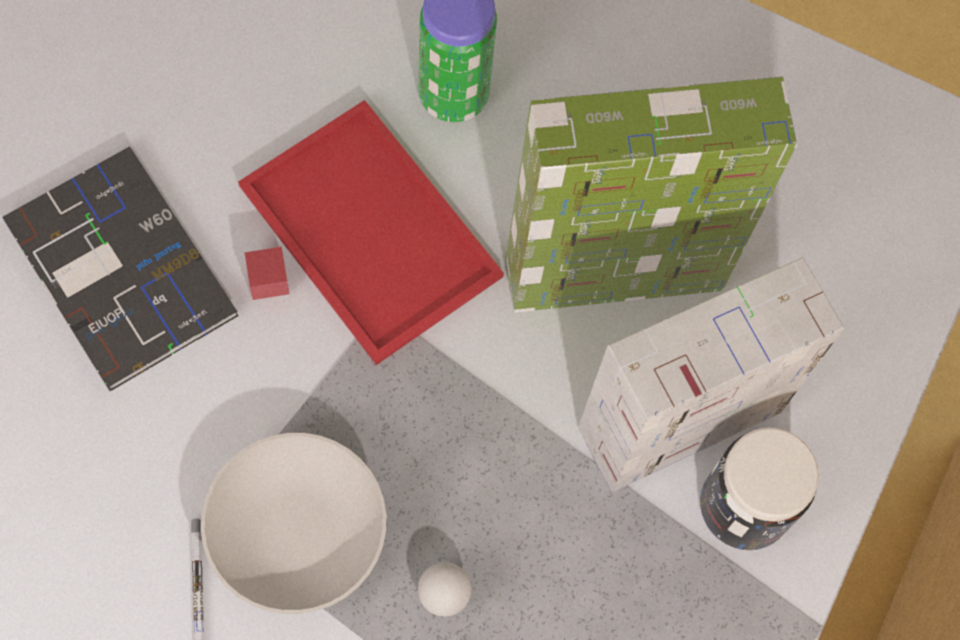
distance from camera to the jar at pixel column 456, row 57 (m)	1.40
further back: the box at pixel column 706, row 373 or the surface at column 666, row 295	surface at column 666, row 295
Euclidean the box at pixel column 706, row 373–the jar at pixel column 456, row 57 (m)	0.36
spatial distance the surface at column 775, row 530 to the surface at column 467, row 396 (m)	0.28
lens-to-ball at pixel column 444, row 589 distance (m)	1.33
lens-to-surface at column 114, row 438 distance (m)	1.41
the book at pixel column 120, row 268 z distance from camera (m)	1.45
